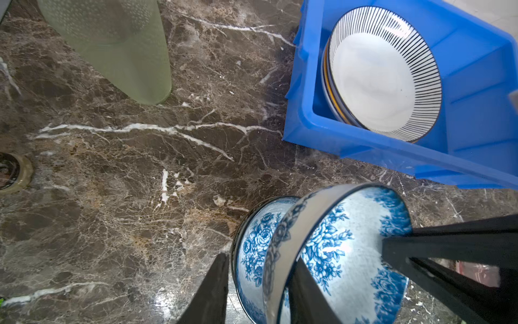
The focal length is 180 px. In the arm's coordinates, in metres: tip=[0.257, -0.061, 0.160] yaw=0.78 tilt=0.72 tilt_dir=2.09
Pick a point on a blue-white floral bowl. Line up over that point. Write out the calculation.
Blue-white floral bowl: at (331, 230)
Going straight down, the gripper lands at: (234, 239)
Offset right in the image ≈ 0.074 m
Offset up in the image ≈ 0.011 m
Image right, in the arm's axes = (cos(yaw), sin(yaw)) = (cos(0.78), sin(0.78)) = (0.711, 0.703)
Image up, in the arm's axes = (-sin(yaw), cos(yaw)) = (-0.703, 0.711)
Move = offset right × image right + offset up × image up = 0.074 × (0.711, 0.703) + 0.011 × (-0.703, 0.711) = (0.045, 0.060) m
New position = tip + move = (0.257, -0.061) + (0.045, 0.060) = (0.302, -0.001) m
Distance to move = √(0.045² + 0.060²) = 0.075 m
Lined up before the move (within 0.02 m)? 0.075 ≥ 0.02, so no
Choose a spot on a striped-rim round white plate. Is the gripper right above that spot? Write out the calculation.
Striped-rim round white plate: at (385, 77)
Going straight down, the gripper lands at: (234, 239)
Offset right in the image ≈ 0.255 m
Offset up in the image ≈ 0.228 m
Image right, in the arm's axes = (cos(yaw), sin(yaw)) = (cos(0.78), sin(0.78)) = (0.711, 0.703)
Image up, in the arm's axes = (-sin(yaw), cos(yaw)) = (-0.703, 0.711)
Move = offset right × image right + offset up × image up = 0.255 × (0.711, 0.703) + 0.228 × (-0.703, 0.711) = (0.021, 0.341) m
New position = tip + move = (0.257, -0.061) + (0.021, 0.341) = (0.278, 0.280) m
Distance to move = √(0.021² + 0.341²) = 0.342 m
Lined up (within 0.02 m)? 0.342 ≥ 0.02, so no
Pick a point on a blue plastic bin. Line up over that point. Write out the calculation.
Blue plastic bin: at (466, 153)
Going straight down, the gripper lands at: (234, 239)
Offset right in the image ≈ 0.419 m
Offset up in the image ≈ 0.114 m
Image right, in the arm's axes = (cos(yaw), sin(yaw)) = (cos(0.78), sin(0.78)) = (0.711, 0.703)
Image up, in the arm's axes = (-sin(yaw), cos(yaw)) = (-0.703, 0.711)
Move = offset right × image right + offset up × image up = 0.419 × (0.711, 0.703) + 0.114 × (-0.703, 0.711) = (0.218, 0.376) m
New position = tip + move = (0.257, -0.061) + (0.218, 0.376) = (0.475, 0.315) m
Distance to move = √(0.218² + 0.376²) = 0.435 m
Lined up before the move (within 0.02 m)? 0.435 ≥ 0.02, so no
